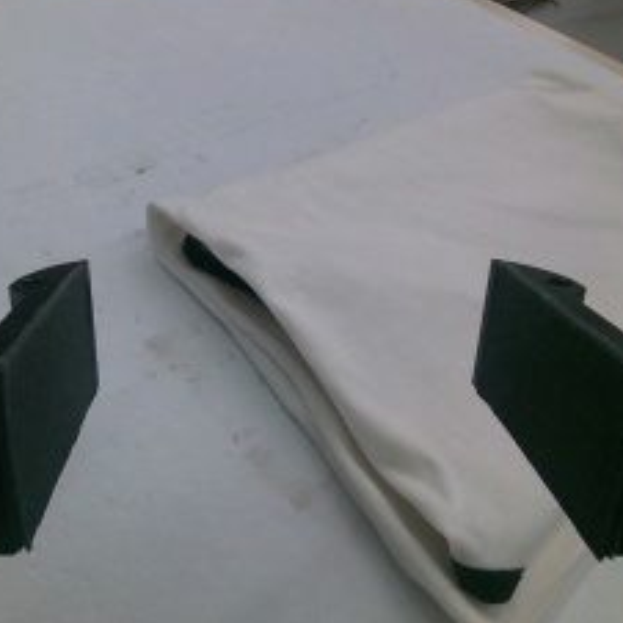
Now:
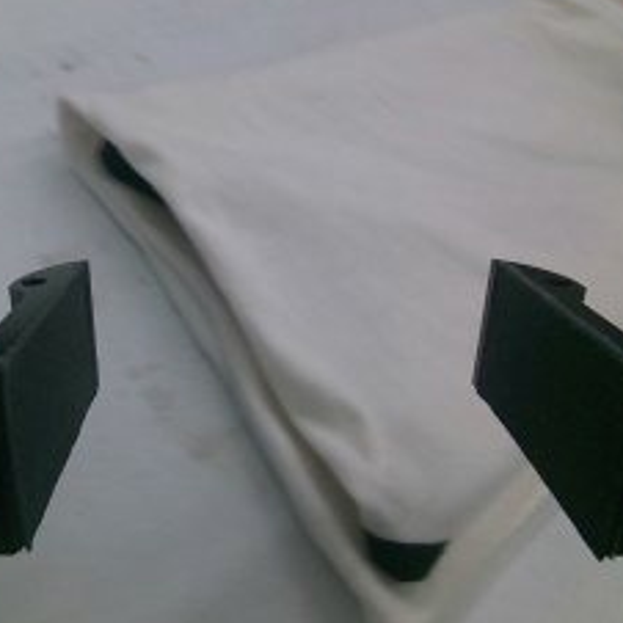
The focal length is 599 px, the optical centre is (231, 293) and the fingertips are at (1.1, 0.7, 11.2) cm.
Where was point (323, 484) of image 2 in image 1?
[412, 523]
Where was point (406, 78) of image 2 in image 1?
[432, 160]
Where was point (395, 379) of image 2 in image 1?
[462, 429]
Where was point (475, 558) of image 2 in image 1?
[548, 583]
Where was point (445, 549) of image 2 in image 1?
[522, 575]
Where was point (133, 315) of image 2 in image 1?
[227, 387]
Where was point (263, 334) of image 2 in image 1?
[346, 399]
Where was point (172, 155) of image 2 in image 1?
[247, 245]
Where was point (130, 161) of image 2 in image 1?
[214, 252]
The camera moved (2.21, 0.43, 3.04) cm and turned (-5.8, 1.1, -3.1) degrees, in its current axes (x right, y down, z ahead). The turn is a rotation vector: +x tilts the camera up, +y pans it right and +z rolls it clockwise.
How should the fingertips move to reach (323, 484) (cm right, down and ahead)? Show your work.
Match in image 1: (412, 523)
Lens distortion: small
Without the rotation = (412, 523) rotated by (5.8, -1.1, 3.1) degrees = (383, 463)
Shift in x = 383 - 323 = 60 px
Pixels from centre = 383 - 231 = 152 px
Depth = (focal length * move right - pixels from centre * move ahead) / shift = (599 * 2.21 - 152 * 3.04) / 60 = (1323.79 - 462.08) / 60 = 861.71 / 60 = 14.4 cm
Right of the camera = (x - centre x) * depth / focal length = (323 - 231) * 14.4 / 599 = 2.2 cm
Down from the camera = (y - centre y) * depth / focal length = (484 - 293) * 14.4 / 599 = 4.6 cm
Offset = (right, down, depth) - fingertips = (2.2, 4.6, 14.4) - (1.1, 0.7, 11.2) = (1.1, 3.9, 3.2) cm
Between the fingers? no
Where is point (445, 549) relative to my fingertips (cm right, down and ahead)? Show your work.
Match in image 1: (522, 575)
Lens distortion: small
Without the rotation = (522, 575) rotated by (5.8, -1.1, 3.1) degrees = (483, 516)
Shift in x = 483 - 445 = 38 px
Pixels from centre = 483 - 231 = 252 px
Depth = (focal length * move right - pixels from centre * move ahead) / shift = (599 * 2.21 - 252 * 3.04) / 38 = (1323.79 - 766.08) / 38 = 557.71 / 38 = 14.7 cm
Right of the camera = (x - centre x) * depth / focal length = (445 - 231) * 14.7 / 599 = 5.3 cm
Down from the camera = (y - centre y) * depth / focal length = (549 - 293) * 14.7 / 599 = 6.3 cm
Offset = (right, down, depth) - fingertips = (5.3, 6.3, 14.7) - (1.1, 0.7, 11.2) = (4.2, 5.6, 3.5) cm
Between the fingers? no
